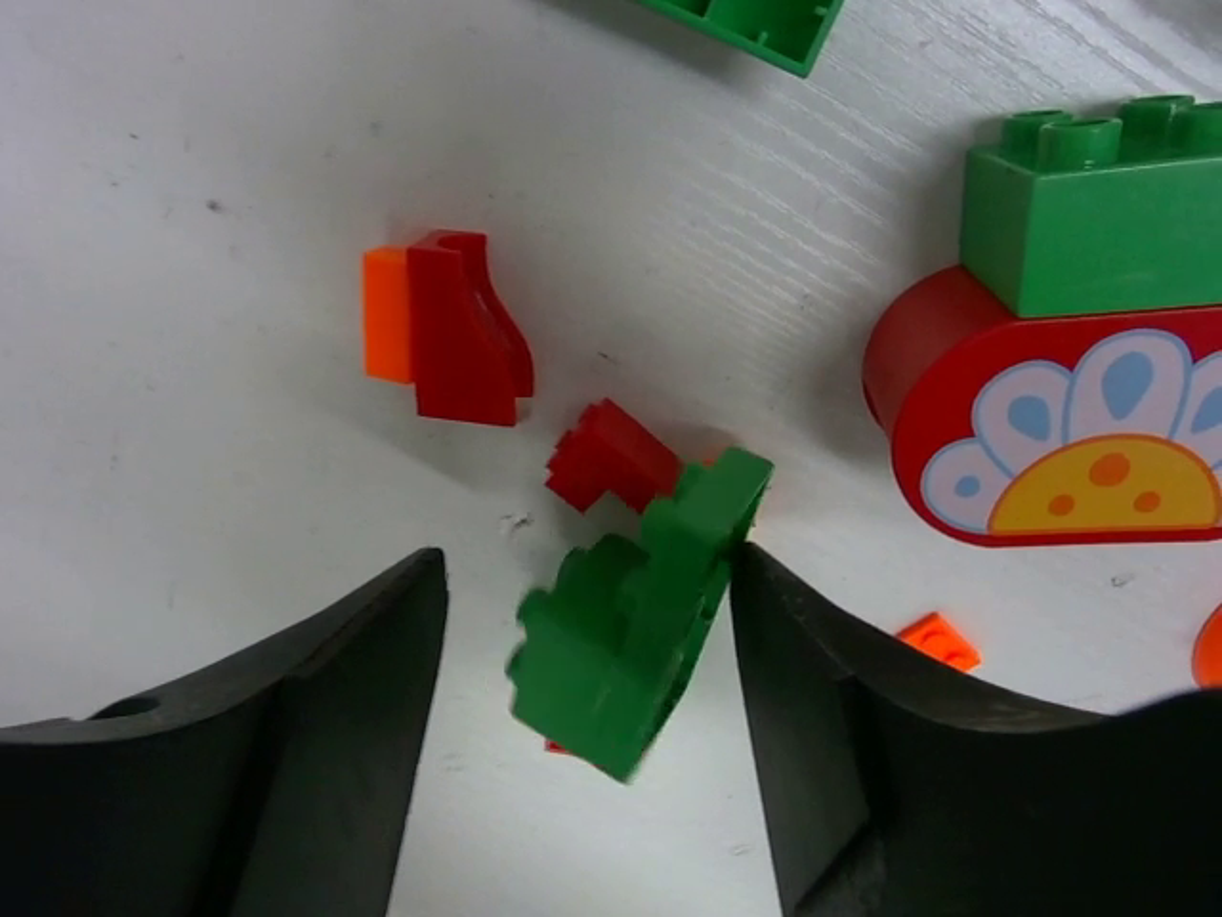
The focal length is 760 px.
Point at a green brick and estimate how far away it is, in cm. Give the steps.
Position in the image: (1093, 218)
Endpoints: (1091, 121), (1091, 312)
Size in pixels = 312 - 121 = 191 px
Actual size ≈ 2.4 cm
Distance = focal length * actual size / size in pixels = 760 * 2.4 / 191 = 9.5 cm
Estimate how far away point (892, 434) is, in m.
0.115
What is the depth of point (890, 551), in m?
0.160
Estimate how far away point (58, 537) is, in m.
0.192
